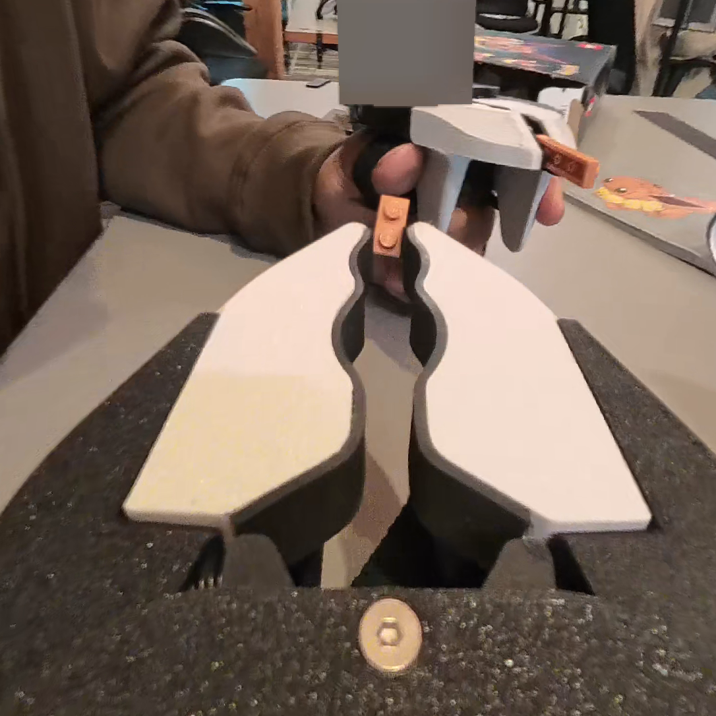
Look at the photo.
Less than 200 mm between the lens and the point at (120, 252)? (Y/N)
N
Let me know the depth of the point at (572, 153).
That's 5.5 in.
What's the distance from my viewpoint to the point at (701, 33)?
64.2 in from the camera.
